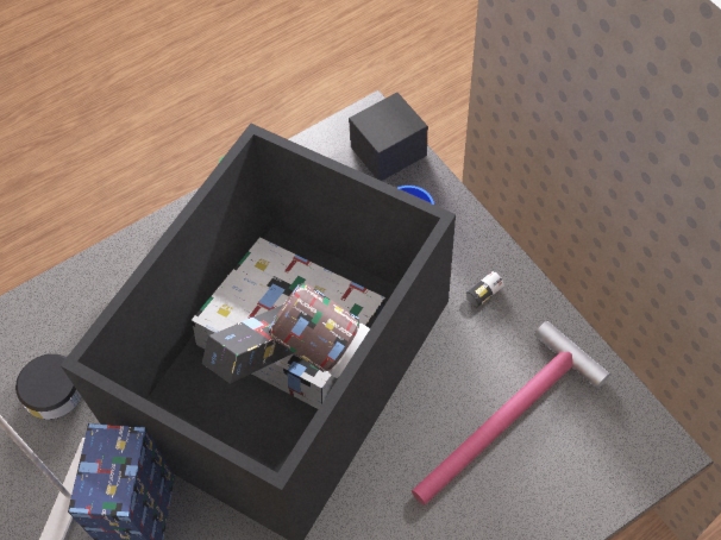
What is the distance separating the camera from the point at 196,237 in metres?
1.28

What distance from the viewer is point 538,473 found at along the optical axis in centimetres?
128.6

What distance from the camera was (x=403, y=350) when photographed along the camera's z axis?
1297 mm

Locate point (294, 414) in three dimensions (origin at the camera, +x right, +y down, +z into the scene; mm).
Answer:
(-88, 193, 1337)

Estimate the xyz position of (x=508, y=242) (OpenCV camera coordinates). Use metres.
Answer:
(0.215, -0.041, 1.467)

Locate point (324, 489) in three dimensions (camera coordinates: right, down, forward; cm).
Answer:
(-4.5, 27.0, 123.2)

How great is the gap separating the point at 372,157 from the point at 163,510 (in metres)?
0.59

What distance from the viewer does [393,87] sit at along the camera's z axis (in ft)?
8.72

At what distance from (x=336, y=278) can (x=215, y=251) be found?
166mm

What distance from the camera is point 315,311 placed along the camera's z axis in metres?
1.16

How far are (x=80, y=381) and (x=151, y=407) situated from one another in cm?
10.2

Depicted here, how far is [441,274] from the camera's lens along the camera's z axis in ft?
4.28

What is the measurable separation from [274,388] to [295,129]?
134.7cm

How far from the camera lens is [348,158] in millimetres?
1555

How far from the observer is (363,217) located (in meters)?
1.33

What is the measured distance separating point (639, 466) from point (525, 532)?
174 millimetres

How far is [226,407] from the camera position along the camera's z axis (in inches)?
52.97
